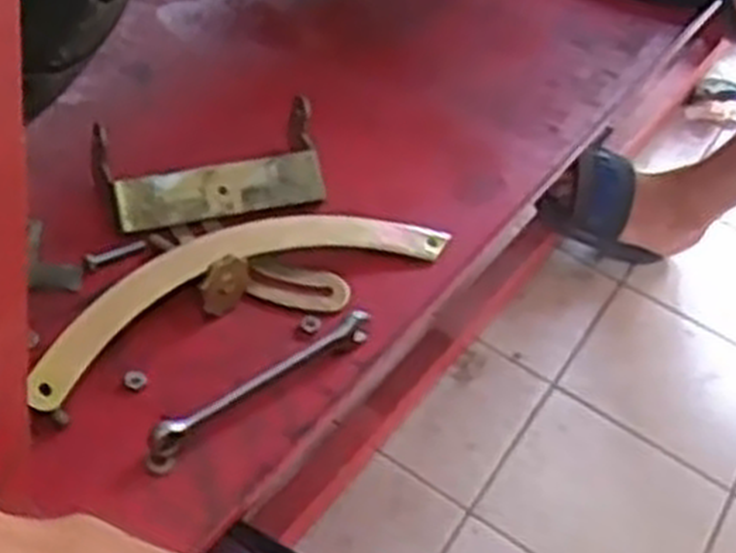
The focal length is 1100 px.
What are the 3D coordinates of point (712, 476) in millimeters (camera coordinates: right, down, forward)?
(358, 206, 1247)

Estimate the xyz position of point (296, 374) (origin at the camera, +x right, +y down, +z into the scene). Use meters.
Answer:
(-0.037, 0.050, 0.571)

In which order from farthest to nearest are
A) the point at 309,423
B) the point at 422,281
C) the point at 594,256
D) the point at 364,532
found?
the point at 594,256 > the point at 364,532 > the point at 422,281 > the point at 309,423

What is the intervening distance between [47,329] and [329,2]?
382 mm

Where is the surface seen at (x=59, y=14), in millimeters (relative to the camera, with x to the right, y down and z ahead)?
(-148, -126, 510)

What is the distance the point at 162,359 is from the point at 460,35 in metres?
0.400

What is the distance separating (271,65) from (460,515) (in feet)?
1.827

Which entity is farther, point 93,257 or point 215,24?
point 215,24

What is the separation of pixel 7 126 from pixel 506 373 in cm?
104.7

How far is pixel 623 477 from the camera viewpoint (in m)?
1.221

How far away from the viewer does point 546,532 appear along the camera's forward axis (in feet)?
3.783

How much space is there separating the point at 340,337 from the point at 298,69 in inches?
10.15

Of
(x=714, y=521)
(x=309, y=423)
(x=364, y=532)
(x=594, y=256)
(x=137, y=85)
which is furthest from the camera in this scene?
(x=594, y=256)

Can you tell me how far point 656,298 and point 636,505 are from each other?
0.322 m

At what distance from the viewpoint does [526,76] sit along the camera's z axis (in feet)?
2.685

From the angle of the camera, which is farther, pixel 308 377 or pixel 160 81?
pixel 160 81

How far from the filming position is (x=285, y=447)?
0.536 meters

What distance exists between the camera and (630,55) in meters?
0.846

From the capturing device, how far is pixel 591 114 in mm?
784

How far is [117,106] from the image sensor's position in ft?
2.289

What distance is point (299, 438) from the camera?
0.542 m

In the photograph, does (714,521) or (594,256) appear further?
(594,256)

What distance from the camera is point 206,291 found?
0.577 metres
